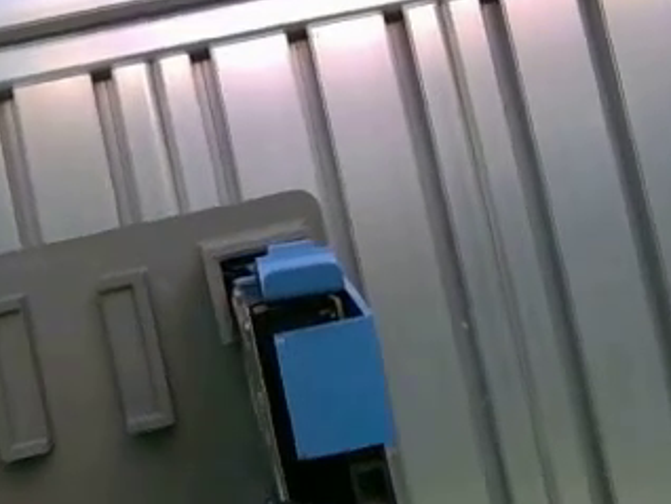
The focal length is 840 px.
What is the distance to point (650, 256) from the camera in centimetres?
35.2

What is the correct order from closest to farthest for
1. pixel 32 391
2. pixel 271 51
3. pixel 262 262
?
pixel 262 262 < pixel 32 391 < pixel 271 51

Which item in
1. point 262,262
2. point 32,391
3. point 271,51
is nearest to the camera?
point 262,262

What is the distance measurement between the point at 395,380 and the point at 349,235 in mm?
60

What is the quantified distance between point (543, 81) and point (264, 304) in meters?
0.211

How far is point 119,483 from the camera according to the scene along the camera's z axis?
0.314 meters

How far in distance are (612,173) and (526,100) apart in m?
0.046

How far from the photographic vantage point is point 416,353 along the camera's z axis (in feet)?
1.110

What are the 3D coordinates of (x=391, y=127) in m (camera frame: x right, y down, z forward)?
(0.022, -0.050, 0.335)

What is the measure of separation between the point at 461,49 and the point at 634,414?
161 millimetres

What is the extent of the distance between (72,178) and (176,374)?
0.086 m

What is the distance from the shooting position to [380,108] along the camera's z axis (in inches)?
13.15

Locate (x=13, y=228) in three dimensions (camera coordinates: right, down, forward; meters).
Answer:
(-0.125, -0.009, 0.314)

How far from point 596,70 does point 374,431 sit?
9.00 inches

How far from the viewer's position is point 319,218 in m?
0.326

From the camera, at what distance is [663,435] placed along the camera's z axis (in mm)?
352

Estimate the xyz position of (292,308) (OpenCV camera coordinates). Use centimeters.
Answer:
(-0.9, 1.1, 17.3)

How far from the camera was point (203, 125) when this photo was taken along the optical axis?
12.76 inches

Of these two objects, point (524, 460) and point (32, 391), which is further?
point (524, 460)

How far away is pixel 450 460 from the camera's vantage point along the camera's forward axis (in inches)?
13.42

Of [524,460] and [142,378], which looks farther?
[524,460]

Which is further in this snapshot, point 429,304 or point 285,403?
point 429,304

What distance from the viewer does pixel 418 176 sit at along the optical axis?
337 mm
